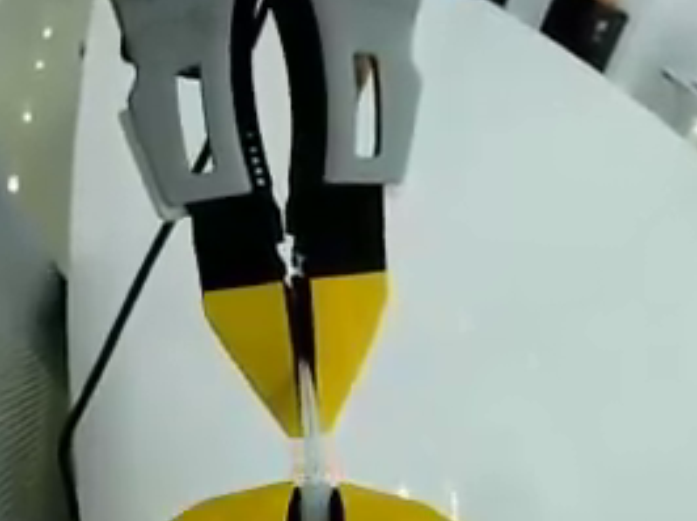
From the viewpoint of this photo, point x=357, y=189 is 164 mm away.
The camera sees point x=161, y=394 at a depth of 252 mm.
Point x=645, y=24 and point x=161, y=394 sit about 2865 mm from each other.
